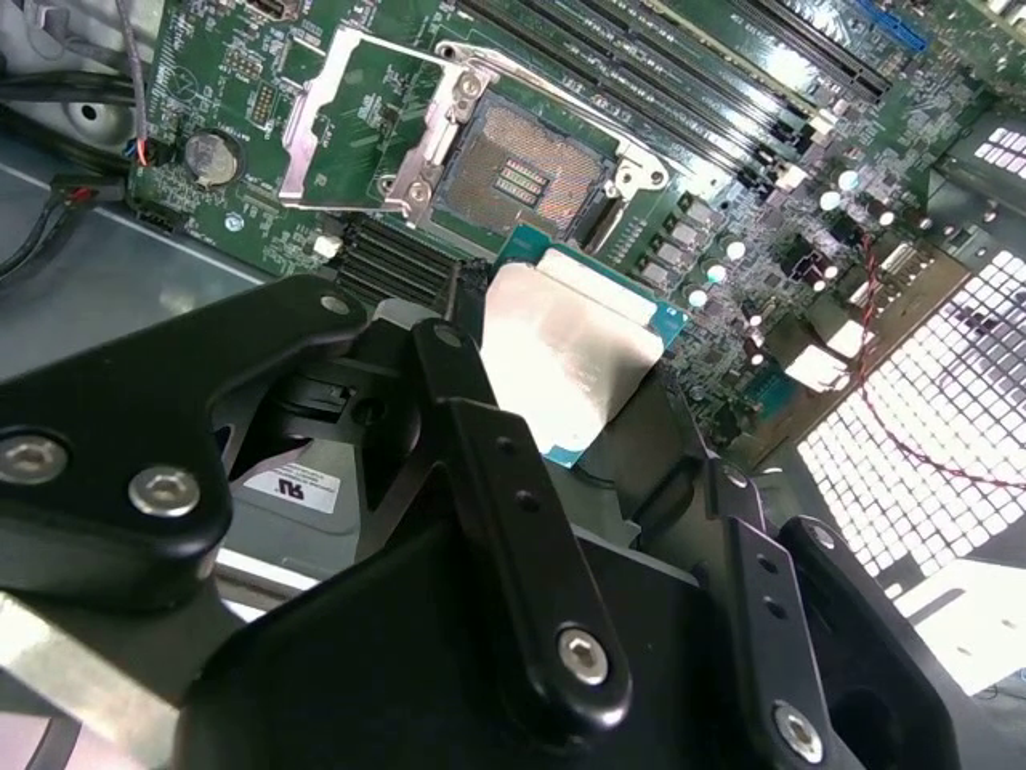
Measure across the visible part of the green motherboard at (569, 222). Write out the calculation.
Actual span ≈ 32.1 cm
Opposite edges: (153, 222), (929, 222)
Span in pixels = 929 − 153 = 776 px
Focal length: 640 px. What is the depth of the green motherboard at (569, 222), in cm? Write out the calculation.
Depth = focal length × actual span / span in pixels = 640 × 32.1 / 776 = 26.5 cm
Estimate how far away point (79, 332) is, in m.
0.211
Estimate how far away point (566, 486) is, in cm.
28.8
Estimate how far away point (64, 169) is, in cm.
26.5
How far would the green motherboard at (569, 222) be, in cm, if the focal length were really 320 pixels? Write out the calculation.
Depth = focal length × actual span / span in pixels = 320 × 32.1 / 776 = 13.2 cm
